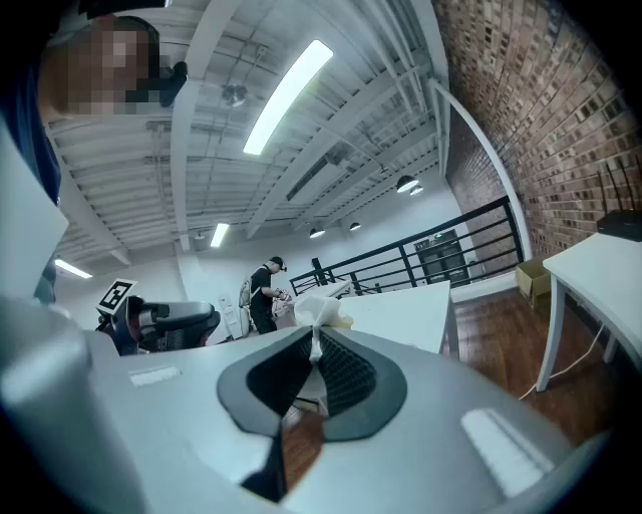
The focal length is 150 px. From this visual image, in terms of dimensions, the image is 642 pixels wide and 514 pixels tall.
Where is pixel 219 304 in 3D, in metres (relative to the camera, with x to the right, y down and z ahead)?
(-2.486, 1.319, 3.248)

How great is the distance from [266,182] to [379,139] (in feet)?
7.554

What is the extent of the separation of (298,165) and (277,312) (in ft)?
12.774

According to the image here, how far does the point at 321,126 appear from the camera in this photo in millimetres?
1450

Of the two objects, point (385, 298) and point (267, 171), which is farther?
point (267, 171)

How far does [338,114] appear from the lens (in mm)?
1580

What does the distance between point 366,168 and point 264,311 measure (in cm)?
350.1

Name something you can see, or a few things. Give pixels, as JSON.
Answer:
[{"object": "tissue", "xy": [319, 306]}]

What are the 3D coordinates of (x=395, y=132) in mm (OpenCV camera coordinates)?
(1464, -2293, 2270)

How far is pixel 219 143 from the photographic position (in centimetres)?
139.6

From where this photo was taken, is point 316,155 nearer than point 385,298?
No

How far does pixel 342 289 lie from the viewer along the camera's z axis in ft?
5.303

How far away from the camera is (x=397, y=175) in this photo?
4.011m

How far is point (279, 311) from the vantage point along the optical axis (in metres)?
4.289

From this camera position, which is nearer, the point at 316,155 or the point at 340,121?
the point at 340,121

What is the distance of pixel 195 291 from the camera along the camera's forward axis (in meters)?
2.910

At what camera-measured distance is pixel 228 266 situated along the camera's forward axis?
3726mm

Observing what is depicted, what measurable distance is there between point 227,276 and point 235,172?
2747mm
